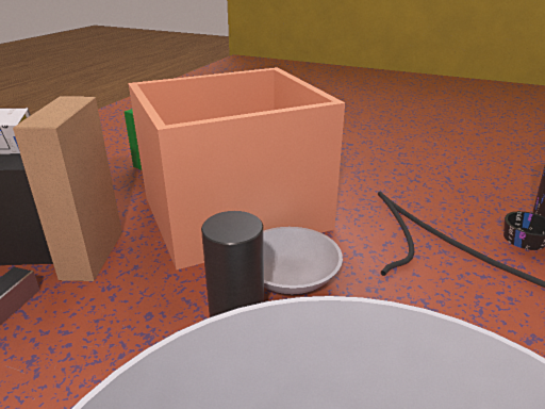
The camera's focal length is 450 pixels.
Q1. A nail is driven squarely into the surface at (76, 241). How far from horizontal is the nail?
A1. 0 degrees

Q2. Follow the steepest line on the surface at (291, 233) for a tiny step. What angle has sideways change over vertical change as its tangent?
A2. 32 degrees

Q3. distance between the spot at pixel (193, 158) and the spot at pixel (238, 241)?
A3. 10 cm

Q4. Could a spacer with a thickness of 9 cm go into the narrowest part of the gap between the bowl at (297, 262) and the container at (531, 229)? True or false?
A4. true

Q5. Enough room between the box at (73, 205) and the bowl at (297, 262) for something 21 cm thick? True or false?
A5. false

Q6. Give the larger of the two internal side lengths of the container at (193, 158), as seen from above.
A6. 15 cm

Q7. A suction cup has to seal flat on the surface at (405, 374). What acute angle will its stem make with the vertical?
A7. 90 degrees

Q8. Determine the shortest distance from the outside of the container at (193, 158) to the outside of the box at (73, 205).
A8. 4 cm

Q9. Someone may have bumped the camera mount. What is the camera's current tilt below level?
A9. 30 degrees

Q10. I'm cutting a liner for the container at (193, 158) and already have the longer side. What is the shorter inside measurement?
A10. 13 cm

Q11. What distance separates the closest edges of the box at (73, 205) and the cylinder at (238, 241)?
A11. 12 cm

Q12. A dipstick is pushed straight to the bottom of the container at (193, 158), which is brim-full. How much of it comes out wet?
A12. 12 cm

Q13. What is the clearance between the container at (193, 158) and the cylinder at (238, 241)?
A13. 6 cm

